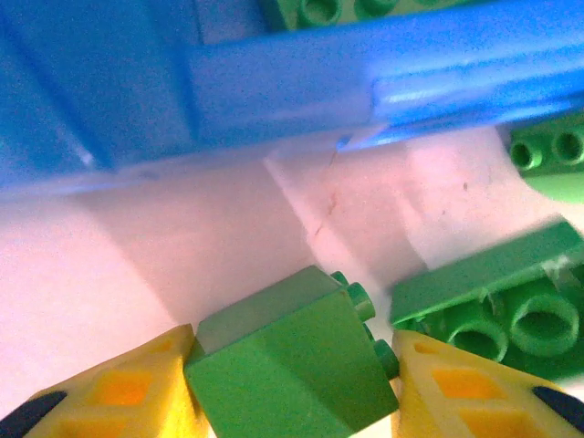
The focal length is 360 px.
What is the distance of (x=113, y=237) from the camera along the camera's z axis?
0.334 feet

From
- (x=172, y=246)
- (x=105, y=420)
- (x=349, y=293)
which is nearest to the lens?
(x=105, y=420)

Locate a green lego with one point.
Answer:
(292, 364)

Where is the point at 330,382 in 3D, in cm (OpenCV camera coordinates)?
(0.8, 3.5, 7.6)

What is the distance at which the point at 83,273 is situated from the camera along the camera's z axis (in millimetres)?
101

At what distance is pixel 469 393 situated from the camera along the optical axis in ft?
0.222

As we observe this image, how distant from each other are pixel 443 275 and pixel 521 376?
3.7 cm

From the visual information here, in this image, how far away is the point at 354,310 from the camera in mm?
77

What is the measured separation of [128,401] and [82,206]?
5.8cm

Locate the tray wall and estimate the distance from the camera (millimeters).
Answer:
(274, 91), 51 millimeters

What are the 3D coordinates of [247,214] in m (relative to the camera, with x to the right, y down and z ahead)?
(-0.013, -0.001, 0.106)

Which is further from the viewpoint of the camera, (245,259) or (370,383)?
(245,259)

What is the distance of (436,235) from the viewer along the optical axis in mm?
113

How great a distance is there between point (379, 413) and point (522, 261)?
48 mm

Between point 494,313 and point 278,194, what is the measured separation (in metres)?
0.068

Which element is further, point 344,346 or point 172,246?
point 172,246

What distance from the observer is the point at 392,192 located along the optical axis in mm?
111

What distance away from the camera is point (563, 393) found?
0.200 ft

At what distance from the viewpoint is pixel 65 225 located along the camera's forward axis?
0.100 metres
